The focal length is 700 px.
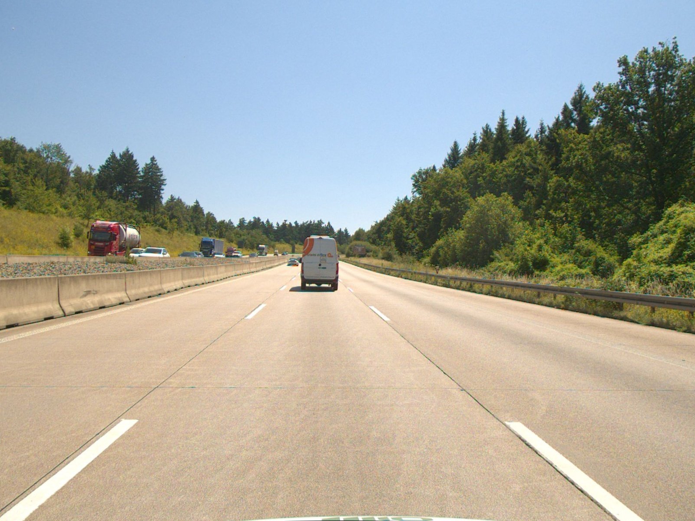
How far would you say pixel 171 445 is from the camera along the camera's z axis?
5822mm

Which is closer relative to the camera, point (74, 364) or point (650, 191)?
point (74, 364)

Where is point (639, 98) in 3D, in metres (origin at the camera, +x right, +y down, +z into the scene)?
(23.54, -12.44, 56.77)

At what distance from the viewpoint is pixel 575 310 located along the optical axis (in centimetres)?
2348

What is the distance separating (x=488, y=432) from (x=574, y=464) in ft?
3.37

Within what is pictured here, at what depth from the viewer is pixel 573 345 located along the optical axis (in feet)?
43.7

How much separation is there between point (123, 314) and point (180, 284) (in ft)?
54.2

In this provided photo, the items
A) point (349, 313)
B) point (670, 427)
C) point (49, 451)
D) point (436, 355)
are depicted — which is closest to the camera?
point (49, 451)

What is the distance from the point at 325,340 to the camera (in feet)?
44.9

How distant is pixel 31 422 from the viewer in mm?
6634

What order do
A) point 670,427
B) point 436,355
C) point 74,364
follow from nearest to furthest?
point 670,427, point 74,364, point 436,355

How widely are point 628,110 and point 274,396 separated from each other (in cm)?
5759

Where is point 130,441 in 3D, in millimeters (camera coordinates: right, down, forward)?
(-1864, 1481, 6007)

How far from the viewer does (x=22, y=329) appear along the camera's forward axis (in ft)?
49.0

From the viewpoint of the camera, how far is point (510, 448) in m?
5.81

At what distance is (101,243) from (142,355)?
212 ft

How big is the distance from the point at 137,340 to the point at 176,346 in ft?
4.26

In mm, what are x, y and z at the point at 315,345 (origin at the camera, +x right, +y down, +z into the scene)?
(-581, 1476, 12754)

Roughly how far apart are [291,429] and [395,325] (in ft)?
35.5

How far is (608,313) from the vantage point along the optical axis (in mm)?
21357

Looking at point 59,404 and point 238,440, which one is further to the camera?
point 59,404

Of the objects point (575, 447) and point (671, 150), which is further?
point (671, 150)

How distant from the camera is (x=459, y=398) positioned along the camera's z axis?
7.94 meters
